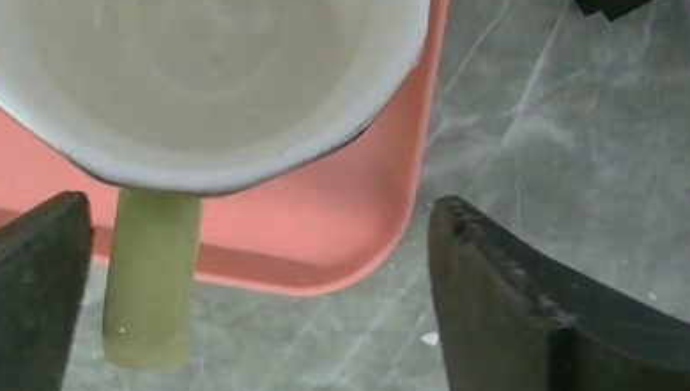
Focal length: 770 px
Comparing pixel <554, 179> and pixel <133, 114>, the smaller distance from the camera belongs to pixel <133, 114>.
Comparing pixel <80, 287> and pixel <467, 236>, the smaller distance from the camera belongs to pixel <467, 236>.
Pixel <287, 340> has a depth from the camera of 24.7 cm.
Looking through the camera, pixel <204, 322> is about 24.2 cm away.
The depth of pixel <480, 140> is 25.1 cm.
